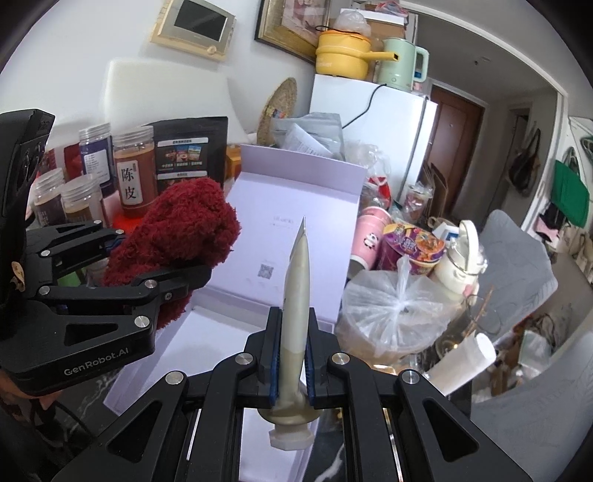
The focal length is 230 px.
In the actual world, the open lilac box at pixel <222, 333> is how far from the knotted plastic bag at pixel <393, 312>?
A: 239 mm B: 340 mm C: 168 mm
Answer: A
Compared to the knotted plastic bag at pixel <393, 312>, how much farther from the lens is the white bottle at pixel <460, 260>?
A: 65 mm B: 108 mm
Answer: A
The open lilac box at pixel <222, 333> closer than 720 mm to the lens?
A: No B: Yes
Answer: B
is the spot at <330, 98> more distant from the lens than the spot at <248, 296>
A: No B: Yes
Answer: B
